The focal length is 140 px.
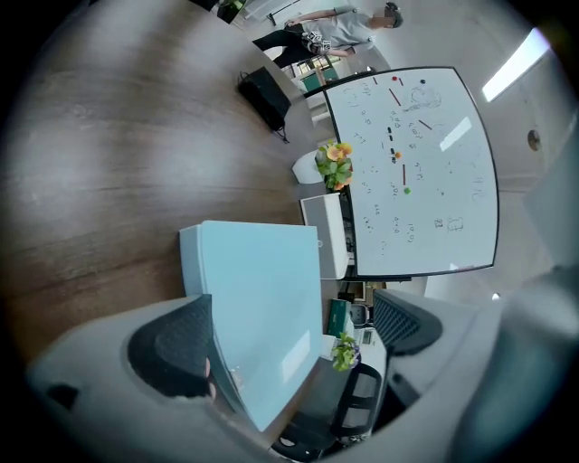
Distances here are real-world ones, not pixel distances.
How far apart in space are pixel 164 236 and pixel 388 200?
82.0cm

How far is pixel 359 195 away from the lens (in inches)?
26.83

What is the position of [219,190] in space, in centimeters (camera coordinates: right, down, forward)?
(-9.9, -5.2, 17.1)

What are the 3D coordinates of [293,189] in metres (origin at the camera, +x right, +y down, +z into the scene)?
(0.006, -0.101, 0.348)

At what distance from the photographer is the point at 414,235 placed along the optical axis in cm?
56.5

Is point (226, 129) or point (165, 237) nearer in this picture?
point (165, 237)

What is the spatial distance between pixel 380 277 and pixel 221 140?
90.7 cm

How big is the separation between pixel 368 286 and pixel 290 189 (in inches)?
180.08

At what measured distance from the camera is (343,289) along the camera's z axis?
3.849 meters

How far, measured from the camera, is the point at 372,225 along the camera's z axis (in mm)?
674

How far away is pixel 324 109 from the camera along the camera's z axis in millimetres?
2302

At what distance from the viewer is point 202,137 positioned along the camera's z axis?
146 millimetres

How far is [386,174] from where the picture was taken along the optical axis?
589 mm

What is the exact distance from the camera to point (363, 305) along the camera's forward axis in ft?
5.800

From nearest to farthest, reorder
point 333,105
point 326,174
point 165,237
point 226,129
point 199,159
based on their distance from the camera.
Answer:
point 165,237 < point 199,159 < point 226,129 < point 326,174 < point 333,105

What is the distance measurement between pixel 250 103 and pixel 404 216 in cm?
78.5

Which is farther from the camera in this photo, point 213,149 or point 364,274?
point 364,274
